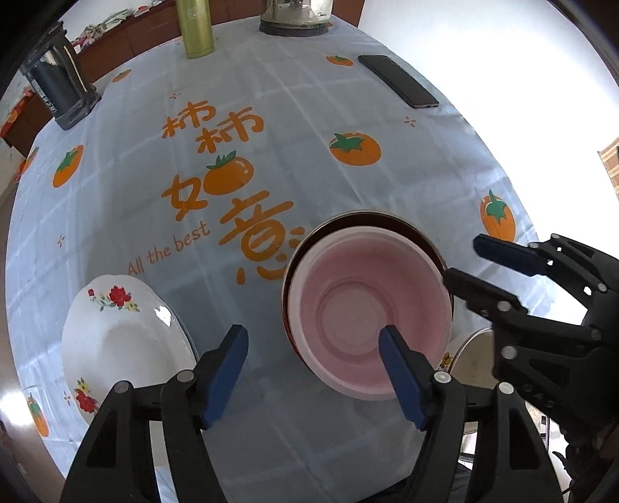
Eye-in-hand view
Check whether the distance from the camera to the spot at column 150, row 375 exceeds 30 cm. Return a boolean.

False

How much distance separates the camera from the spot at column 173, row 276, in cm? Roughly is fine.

20 cm or so.

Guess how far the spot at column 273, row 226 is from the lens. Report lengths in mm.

219 mm.

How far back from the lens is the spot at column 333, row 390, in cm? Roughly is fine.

19 cm, roughly.

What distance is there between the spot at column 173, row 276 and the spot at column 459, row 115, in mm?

Roughly 495 mm in a straight line.

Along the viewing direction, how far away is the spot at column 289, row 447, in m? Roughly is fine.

0.17 m, roughly.

